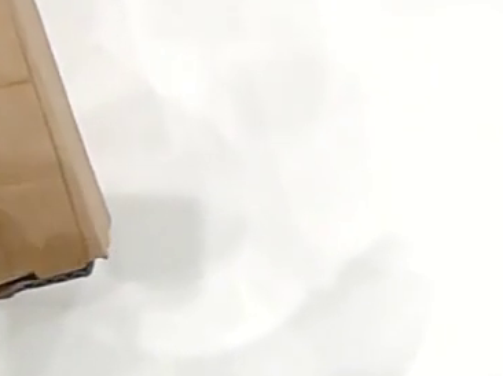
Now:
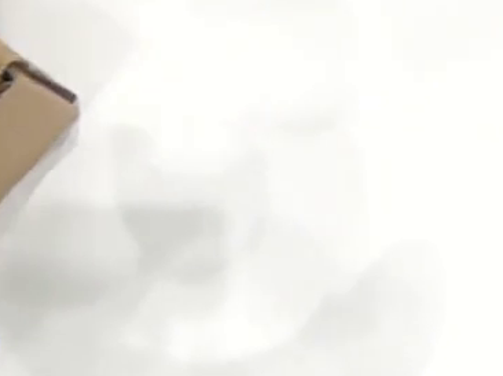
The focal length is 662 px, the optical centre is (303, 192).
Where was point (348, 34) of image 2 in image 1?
[327, 19]
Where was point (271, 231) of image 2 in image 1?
[256, 223]
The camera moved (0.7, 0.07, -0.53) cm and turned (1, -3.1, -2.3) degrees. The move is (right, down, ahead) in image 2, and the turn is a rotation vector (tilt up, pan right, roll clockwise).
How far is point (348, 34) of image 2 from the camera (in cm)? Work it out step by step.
Same point in image 1: (327, 19)
Lens distortion: small
With the camera's turn undone = (327, 19) rotated by (-1, 3.1, 2.3) degrees = (369, 32)
Shift in x = 369 - 348 = 21 px
Pixels from centre = 369 - 303 = 66 px
Depth = (focal length · move right - pixels from centre · move ahead) / shift = (662 · 0.7 - 66 · (-0.53)) / 21 = (463.4 - (-34.98)) / 21 = 498.38 / 21 = 23.7 cm
